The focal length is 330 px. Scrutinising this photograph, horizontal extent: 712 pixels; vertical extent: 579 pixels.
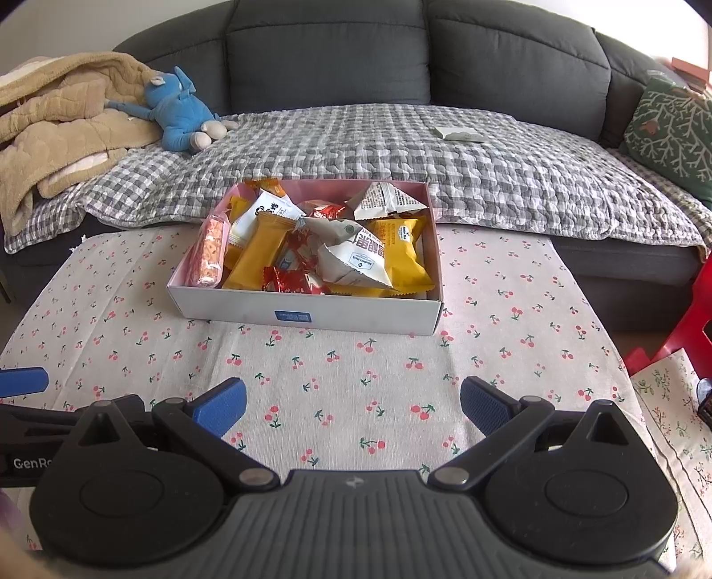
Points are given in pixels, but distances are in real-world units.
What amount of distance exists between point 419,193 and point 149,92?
778 mm

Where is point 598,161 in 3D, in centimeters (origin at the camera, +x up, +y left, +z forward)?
(31.9, -55.4, 54.3)

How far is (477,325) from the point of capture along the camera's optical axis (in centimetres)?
29.8

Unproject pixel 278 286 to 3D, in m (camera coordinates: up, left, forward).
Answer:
(0.014, 0.065, 0.285)

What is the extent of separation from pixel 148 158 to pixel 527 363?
77.1 cm

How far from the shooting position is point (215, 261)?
0.300 m

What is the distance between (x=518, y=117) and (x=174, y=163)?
879mm

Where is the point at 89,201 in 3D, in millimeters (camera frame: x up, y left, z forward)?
(187, 486, 447)

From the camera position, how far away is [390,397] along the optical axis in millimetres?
246

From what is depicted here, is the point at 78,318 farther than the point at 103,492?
Yes

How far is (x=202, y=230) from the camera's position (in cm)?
31.2

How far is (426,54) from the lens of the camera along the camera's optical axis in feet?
2.350

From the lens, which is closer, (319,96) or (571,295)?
(571,295)

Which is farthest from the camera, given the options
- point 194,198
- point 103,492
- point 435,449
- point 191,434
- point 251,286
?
point 194,198

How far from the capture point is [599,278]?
1.579 ft

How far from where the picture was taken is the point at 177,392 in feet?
0.826

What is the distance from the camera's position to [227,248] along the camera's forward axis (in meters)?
0.317

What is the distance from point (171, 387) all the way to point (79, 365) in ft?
0.465

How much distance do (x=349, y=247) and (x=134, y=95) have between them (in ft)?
3.189

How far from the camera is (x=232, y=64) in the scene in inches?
28.36

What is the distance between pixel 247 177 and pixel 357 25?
633 millimetres

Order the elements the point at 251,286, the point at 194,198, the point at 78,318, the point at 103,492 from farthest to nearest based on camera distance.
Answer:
1. the point at 194,198
2. the point at 78,318
3. the point at 251,286
4. the point at 103,492

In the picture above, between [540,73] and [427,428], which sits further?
[540,73]
